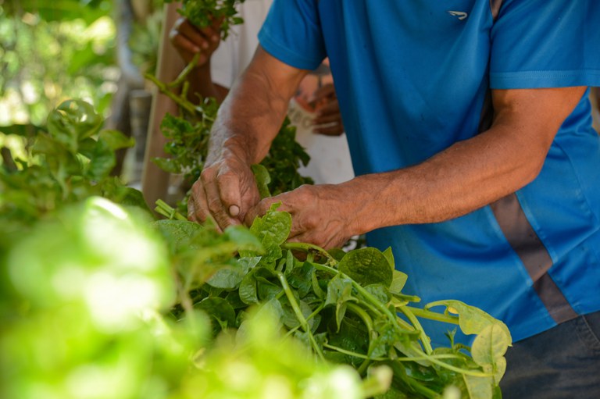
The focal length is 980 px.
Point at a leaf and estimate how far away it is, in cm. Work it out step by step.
Location: (470, 317)
Endpoints: (427, 304), (510, 335)
Apparent span = √((510 - 427)² + (335 - 304)²) = 89 px
True span ≈ 10.4 cm
Depth = focal length · true span / apparent span = 980 · 10.4 / 89 = 114.5 cm
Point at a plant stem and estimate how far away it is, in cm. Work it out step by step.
Location: (299, 313)
Endpoints: (276, 271), (323, 360)
Apparent span = √((323 - 276)² + (360 - 271)²) = 101 px
True span ≈ 11.6 cm
Depth = focal length · true span / apparent span = 980 · 11.6 / 101 = 112.6 cm
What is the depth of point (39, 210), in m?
0.91
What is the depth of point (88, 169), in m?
1.01
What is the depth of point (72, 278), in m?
0.81
